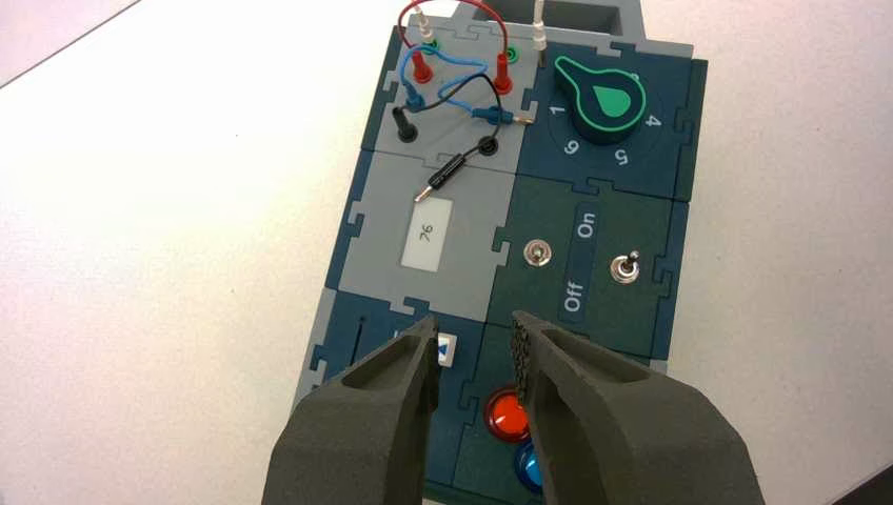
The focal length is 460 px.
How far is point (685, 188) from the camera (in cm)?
28.6
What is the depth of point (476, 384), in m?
0.28
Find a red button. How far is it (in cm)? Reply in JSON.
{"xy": [503, 412], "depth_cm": 26.4}
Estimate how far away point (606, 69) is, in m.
0.28
